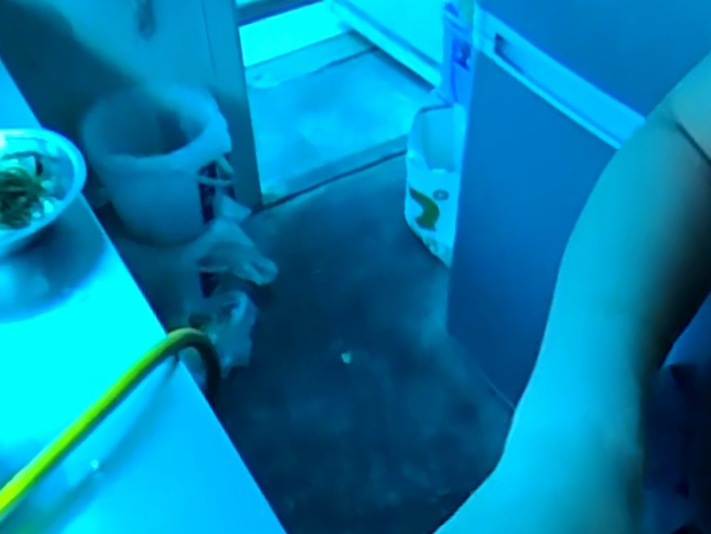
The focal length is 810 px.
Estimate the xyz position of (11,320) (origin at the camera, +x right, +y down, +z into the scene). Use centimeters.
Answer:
(-33.1, 5.2, 79.0)

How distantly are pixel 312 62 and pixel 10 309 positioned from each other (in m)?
1.823

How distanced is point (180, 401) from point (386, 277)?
1.092 meters

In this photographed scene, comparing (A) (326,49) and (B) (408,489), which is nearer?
(B) (408,489)

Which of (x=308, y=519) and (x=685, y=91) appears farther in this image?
(x=308, y=519)

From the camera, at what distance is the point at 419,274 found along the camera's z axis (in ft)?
5.729

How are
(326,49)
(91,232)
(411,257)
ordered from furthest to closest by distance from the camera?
(326,49), (411,257), (91,232)

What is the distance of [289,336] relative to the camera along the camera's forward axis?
1592mm

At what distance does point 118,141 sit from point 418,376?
0.716 m

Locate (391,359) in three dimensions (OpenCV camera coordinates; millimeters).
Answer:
(72, 184, 1592)

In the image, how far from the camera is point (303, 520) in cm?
135.8

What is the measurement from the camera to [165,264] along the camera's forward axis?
60.90 inches

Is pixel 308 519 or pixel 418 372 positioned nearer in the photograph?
pixel 308 519

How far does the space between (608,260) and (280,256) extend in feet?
4.752

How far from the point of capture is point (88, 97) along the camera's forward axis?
4.786 ft

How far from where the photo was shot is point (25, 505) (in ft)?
2.014

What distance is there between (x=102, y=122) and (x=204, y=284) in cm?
36.0

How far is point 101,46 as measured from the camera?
1457mm

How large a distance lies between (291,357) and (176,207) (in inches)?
14.01

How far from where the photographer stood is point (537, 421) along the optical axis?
28.7 centimetres

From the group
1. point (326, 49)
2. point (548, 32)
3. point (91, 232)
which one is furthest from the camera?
point (326, 49)

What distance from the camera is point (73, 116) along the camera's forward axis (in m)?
1.456

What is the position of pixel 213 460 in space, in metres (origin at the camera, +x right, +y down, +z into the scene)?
(-0.114, 0.156, 0.653)
